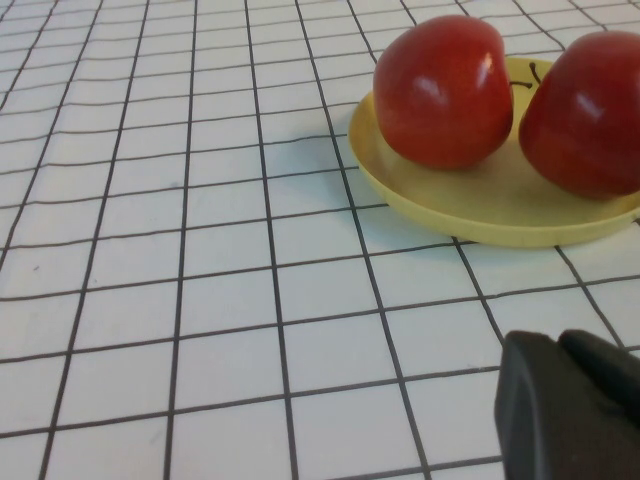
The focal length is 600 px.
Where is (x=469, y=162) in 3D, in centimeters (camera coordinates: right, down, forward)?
(8.5, -4.7, 33.4)

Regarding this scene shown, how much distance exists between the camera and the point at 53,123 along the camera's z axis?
436 millimetres

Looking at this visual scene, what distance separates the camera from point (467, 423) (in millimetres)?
237

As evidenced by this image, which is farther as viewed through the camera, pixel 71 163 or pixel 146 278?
pixel 71 163

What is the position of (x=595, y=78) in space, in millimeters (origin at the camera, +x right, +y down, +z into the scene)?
(131, -79, 285)

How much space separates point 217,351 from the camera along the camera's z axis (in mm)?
272

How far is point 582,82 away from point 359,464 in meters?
0.20

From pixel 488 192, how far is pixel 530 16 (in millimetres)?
253

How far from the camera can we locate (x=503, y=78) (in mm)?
316

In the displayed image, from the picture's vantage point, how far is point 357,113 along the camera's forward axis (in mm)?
379

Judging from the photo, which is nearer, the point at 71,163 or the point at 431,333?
the point at 431,333

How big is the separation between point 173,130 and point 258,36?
0.16 metres

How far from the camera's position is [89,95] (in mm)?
464

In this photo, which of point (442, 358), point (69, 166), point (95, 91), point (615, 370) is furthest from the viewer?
point (95, 91)

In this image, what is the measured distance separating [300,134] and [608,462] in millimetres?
348

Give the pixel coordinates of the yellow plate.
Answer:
[471,215]

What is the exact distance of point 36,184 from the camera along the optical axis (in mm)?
380

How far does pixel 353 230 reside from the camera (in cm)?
32.6
